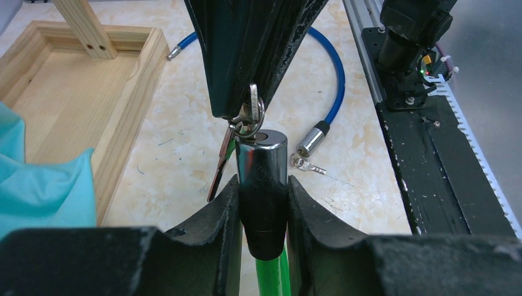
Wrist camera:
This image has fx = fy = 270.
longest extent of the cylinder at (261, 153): 0.058 m
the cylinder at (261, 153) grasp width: 0.020 m
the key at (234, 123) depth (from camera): 0.105 m
